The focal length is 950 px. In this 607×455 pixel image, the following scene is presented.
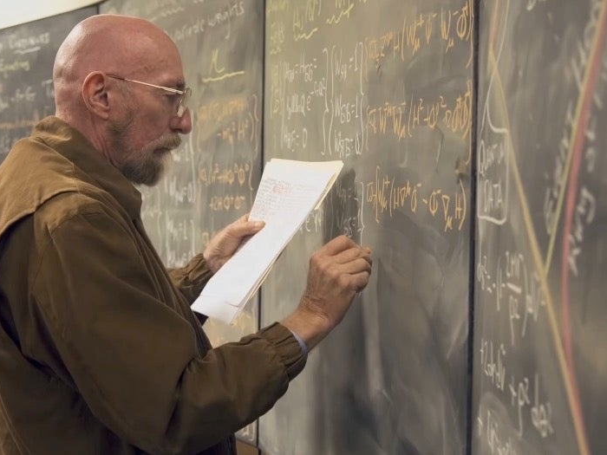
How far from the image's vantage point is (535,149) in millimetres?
1342

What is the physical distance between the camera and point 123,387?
137 cm

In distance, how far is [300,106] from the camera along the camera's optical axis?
225 cm

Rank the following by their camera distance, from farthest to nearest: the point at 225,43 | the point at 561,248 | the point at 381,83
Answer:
1. the point at 225,43
2. the point at 381,83
3. the point at 561,248

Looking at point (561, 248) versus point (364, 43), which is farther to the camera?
point (364, 43)

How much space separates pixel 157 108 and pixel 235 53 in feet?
3.16

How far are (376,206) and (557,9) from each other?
70 centimetres

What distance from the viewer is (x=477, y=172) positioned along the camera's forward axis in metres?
1.56

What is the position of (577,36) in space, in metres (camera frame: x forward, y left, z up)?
(1.22, -0.35, 0.25)

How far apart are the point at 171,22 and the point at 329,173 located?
4.44 ft

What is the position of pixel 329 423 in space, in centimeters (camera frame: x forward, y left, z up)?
(212, -6, -44)

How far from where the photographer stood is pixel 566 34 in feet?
4.10

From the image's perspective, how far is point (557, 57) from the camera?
1282mm

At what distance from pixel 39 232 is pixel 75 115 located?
342mm

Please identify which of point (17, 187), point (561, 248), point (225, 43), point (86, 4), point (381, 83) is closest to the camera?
point (561, 248)

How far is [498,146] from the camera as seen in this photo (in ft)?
4.86

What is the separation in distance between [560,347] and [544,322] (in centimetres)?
6

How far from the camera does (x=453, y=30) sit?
164 cm

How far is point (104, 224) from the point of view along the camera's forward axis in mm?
1430

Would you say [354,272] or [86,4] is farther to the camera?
[86,4]

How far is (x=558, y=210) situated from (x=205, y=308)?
2.73ft

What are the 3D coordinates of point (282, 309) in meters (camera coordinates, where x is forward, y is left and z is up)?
(2.36, 0.05, -0.21)

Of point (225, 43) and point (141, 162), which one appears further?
point (225, 43)
